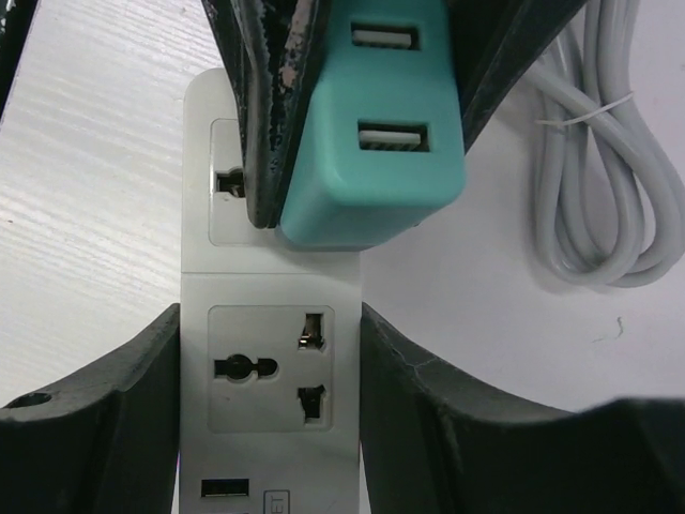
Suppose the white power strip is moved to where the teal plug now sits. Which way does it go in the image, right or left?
Right.

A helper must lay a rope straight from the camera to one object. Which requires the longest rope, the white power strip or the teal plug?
The white power strip.

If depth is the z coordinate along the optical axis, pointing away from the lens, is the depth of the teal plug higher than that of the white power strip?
No.

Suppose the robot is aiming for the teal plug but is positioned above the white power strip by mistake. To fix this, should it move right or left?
Right.

